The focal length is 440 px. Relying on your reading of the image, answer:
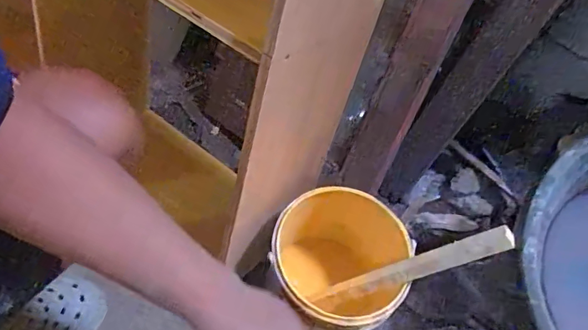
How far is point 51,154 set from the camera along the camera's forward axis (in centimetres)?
32.1

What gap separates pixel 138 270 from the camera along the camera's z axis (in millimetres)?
362

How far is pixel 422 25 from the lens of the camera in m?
0.567

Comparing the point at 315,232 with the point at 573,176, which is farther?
the point at 315,232

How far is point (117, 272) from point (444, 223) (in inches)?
24.55

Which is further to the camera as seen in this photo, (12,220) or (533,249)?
(533,249)

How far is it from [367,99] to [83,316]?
0.528 metres

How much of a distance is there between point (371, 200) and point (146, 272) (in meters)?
0.339

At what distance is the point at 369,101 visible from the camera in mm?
689

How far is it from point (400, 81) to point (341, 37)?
0.657 ft

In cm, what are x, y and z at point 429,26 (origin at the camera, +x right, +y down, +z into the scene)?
(17.2, -17.6, 56.7)

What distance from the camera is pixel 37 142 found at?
1.026ft

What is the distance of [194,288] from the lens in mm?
381

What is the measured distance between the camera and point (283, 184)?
28.83 inches

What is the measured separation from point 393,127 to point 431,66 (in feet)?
0.380

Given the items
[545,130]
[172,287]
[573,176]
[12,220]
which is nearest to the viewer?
[12,220]

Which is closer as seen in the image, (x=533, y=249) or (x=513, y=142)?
(x=533, y=249)

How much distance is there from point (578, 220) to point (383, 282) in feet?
0.991

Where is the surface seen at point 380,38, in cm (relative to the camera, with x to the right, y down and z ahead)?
(11.9, -17.3, 60.8)

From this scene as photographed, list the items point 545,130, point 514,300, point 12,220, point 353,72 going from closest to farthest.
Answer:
point 12,220
point 353,72
point 514,300
point 545,130

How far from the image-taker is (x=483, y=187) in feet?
2.673

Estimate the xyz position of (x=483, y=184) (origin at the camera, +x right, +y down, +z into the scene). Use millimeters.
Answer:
(348, 35, 815)

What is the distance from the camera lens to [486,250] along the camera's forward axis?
1.569 feet
